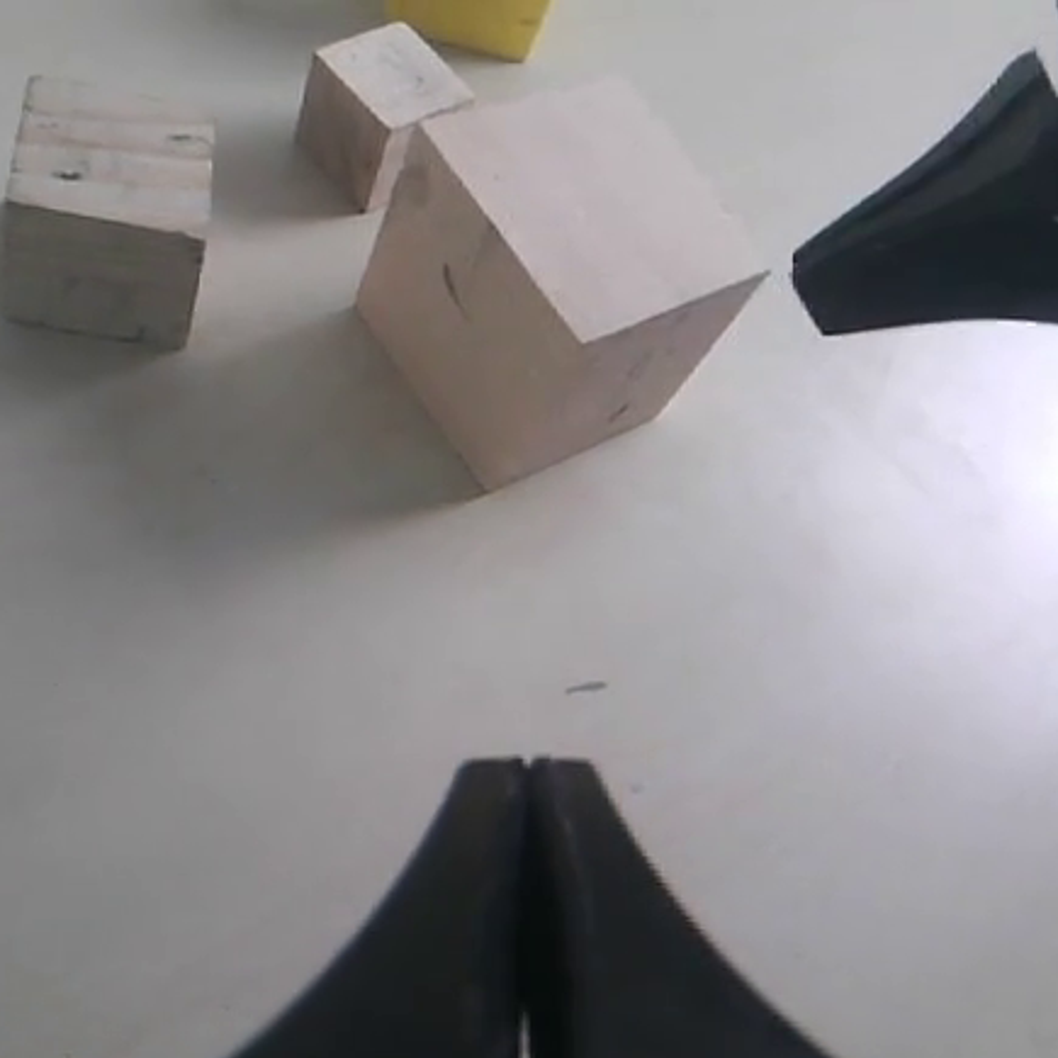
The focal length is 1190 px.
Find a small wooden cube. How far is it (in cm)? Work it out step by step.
Position in the image: (110, 169)
Edge pixels: (86, 331), (127, 97)
Apparent span = √((127 − 86)² + (331 − 97)²) = 238 px
Physical span ≈ 6.7 cm
Depth = focal length × physical span ÷ apparent span = 1190 × 6.7 ÷ 238 = 33.5 cm
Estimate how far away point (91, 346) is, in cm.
35.2
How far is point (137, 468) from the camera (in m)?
0.338
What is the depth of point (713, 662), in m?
0.373
